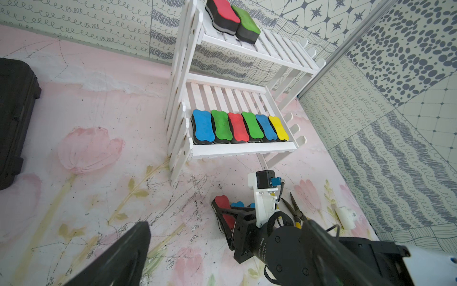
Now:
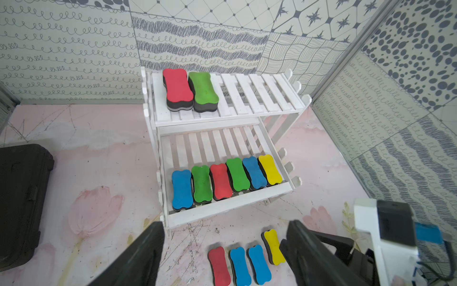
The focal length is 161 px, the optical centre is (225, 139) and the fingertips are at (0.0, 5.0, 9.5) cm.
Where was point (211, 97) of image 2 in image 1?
[254, 27]
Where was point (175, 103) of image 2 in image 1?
[224, 20]
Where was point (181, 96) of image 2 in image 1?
[230, 16]
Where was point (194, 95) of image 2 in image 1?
[241, 20]
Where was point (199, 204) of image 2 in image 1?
[219, 141]
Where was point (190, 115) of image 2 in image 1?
[233, 39]
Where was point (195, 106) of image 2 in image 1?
[239, 32]
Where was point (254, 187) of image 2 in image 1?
[267, 138]
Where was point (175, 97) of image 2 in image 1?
[225, 15]
